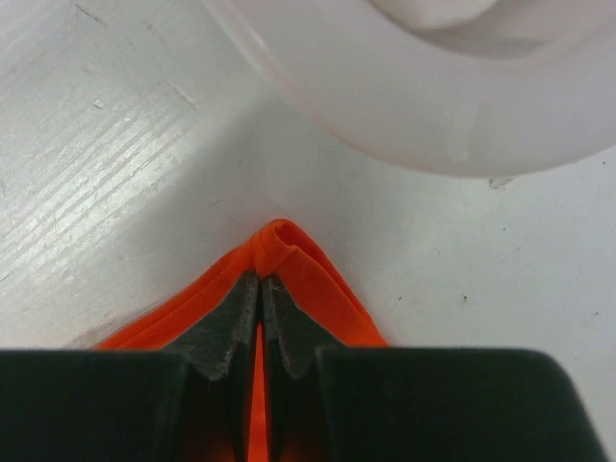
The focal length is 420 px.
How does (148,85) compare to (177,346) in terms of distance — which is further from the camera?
(148,85)

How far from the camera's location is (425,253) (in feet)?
0.55

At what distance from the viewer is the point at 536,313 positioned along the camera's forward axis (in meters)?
0.19

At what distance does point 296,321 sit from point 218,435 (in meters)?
0.04

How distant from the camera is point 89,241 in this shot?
0.13 meters

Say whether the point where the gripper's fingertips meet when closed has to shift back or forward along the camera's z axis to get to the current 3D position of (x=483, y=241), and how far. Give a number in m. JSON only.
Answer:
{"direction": "forward", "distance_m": 0.026}

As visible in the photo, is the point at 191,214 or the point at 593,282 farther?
the point at 593,282

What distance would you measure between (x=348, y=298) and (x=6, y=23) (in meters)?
0.14

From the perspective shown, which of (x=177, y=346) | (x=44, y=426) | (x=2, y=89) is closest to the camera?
(x=44, y=426)

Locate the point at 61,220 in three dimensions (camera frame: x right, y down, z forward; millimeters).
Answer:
(-81, -3, 130)

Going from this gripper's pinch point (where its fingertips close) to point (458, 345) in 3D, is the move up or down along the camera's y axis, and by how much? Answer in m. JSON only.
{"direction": "down", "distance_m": 0.030}

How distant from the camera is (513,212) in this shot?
0.573 feet

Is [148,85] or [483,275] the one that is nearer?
[148,85]

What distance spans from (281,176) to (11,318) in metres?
0.10

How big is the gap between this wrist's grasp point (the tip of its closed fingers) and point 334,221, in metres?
0.04

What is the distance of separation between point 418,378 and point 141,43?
0.426ft

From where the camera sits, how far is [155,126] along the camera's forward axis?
13.1 centimetres

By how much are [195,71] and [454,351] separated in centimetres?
12.3

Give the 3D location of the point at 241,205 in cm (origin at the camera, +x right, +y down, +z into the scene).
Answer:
(-2.4, -0.9, 14.5)

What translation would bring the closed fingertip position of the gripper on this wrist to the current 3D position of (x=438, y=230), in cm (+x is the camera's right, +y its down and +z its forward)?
(6.8, -1.8, 1.9)

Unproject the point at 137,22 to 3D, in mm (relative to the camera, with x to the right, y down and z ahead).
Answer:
(-53, -64, 123)

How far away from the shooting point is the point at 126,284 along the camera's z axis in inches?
5.54

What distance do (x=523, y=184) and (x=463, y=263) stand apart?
1.52 inches

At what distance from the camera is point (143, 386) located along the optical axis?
0.03 meters

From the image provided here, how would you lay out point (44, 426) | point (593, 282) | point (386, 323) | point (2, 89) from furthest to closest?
point (593, 282), point (386, 323), point (2, 89), point (44, 426)

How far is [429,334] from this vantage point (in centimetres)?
17.8

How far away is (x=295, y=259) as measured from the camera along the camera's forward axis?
0.484 feet
